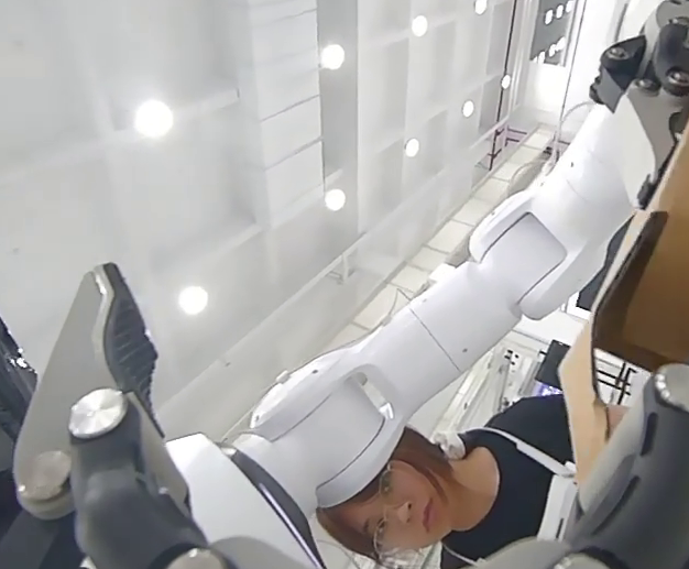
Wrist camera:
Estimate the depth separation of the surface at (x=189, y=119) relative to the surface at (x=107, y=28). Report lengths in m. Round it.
0.6 m
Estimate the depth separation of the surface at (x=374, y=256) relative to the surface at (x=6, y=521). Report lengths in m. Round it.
6.1 m
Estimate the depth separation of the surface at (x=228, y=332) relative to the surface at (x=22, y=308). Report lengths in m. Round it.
1.4 m
